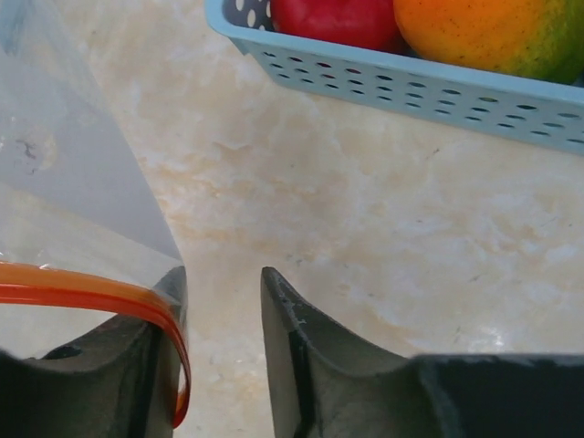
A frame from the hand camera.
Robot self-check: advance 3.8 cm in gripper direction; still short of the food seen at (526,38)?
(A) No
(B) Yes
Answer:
(B) Yes
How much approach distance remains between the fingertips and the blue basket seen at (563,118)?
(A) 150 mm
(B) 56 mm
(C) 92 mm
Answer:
(B) 56 mm
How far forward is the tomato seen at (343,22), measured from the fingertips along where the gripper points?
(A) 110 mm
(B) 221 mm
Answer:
(A) 110 mm
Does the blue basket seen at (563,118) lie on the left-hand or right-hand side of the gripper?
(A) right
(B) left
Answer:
(A) right
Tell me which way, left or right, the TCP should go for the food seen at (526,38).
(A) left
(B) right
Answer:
(B) right
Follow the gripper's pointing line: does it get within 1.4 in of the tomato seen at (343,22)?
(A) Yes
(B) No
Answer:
(B) No
